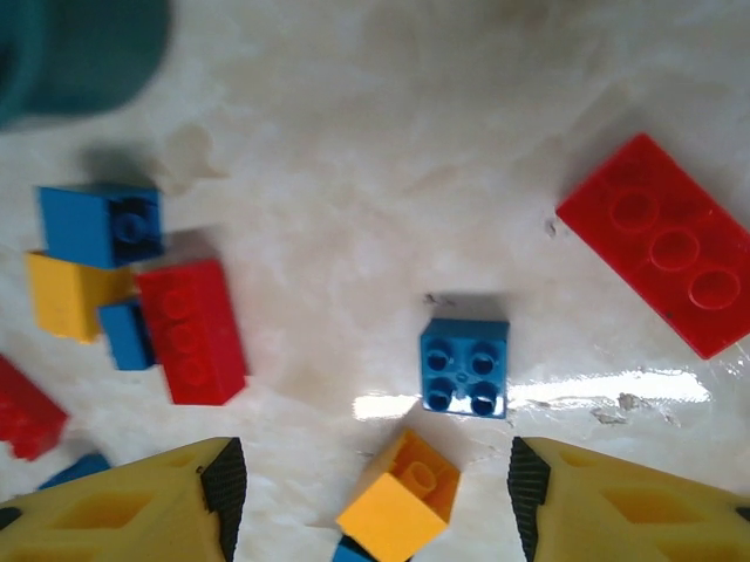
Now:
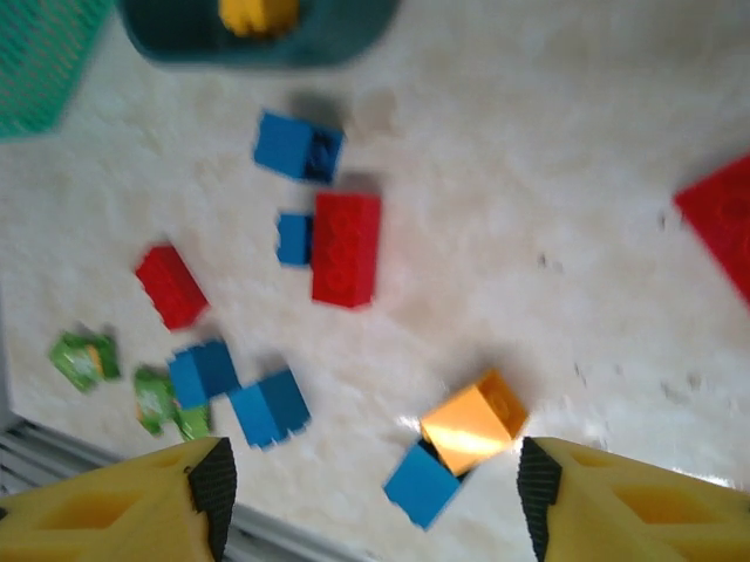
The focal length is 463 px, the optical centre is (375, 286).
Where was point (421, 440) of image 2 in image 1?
[345, 537]
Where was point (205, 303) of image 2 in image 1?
[63, 415]
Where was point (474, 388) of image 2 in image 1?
[384, 472]
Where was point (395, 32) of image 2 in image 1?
[180, 48]
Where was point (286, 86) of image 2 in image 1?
[68, 137]
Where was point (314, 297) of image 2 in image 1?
[174, 398]
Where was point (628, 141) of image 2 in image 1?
[490, 138]
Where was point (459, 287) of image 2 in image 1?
[344, 344]
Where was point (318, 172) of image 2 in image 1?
[136, 245]
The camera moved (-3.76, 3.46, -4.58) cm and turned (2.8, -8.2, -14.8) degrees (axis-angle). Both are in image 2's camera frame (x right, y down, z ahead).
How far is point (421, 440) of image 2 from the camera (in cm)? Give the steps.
Match in image 1: (345, 537)
Lens distortion: small
Without the rotation = (345, 537) rotated by (-2.8, 8.2, 14.8) degrees = (343, 557)
Shift in y = 557 - 440 = 117 px
Pixels from centre = 557 - 286 = 271 px
Depth = (focal length × move down - pixels from centre × move ahead) / shift = (463 × 3.46 - 271 × (-4.58)) / 117 = (1601.98 - (-1241.18)) / 117 = 2843.16 / 117 = 24.3 cm
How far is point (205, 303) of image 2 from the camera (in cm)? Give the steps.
Match in image 1: (63, 415)
Lens distortion: small
Without the rotation = (63, 415) rotated by (-2.8, 8.2, 14.8) degrees = (125, 357)
Shift in x = 125 - 205 = -80 px
Pixels from centre = 125 - 375 = -250 px
Depth = (focal length × move right - pixels from centre × move ahead) / shift = (463 × (-3.76) - (-250) × (-4.58)) / (-80) = (-1740.88 - 1145) / (-80) = -2885.88 / (-80) = 36.1 cm
